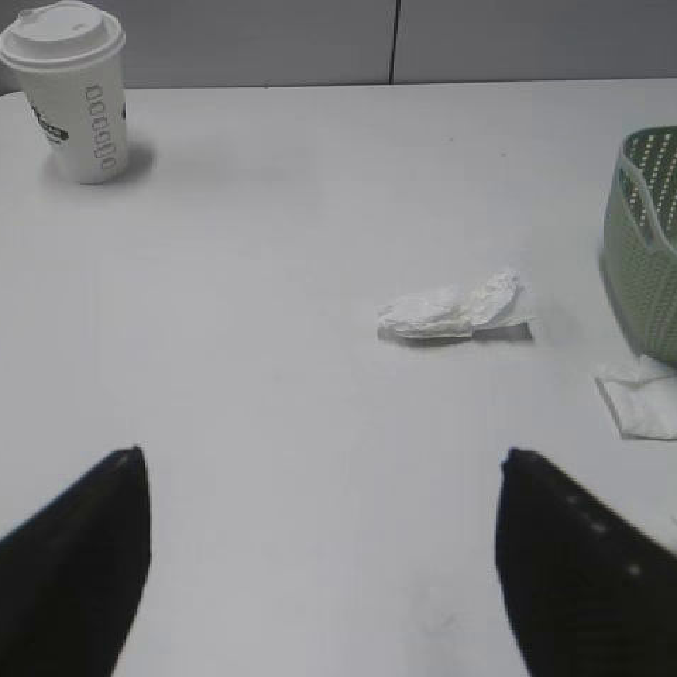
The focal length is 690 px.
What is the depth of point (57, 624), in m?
0.082
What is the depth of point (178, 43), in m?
0.653
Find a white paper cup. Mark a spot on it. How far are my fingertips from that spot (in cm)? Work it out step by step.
Where the fingertips would meet: pixel (323, 505), depth ≈ 12.0 cm
White paper cup: pixel (66, 88), depth ≈ 50.4 cm
Ahead = object depth − fingertip depth = 50.4 − 12.0 = 38.4 cm
Right of the fingertips ≈ -17.8 cm
Down from the fingertips ≈ -19.9 cm
Distance = √(ahead² + right² + down²) = √(38.4² + (-17.8)² + (-19.9)²) = 46.8 cm
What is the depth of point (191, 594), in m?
0.348
